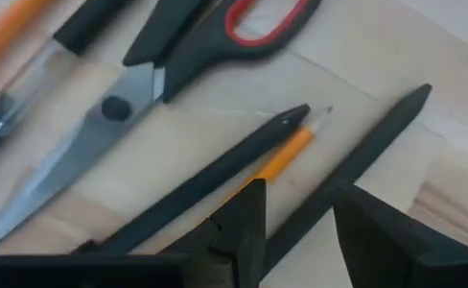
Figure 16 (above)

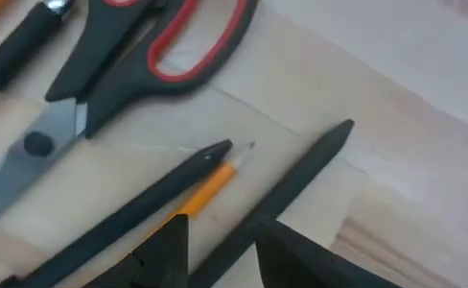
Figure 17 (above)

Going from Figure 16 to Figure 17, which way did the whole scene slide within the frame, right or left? left
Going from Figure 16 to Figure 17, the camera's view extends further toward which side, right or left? right
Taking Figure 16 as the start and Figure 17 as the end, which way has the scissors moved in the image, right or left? left
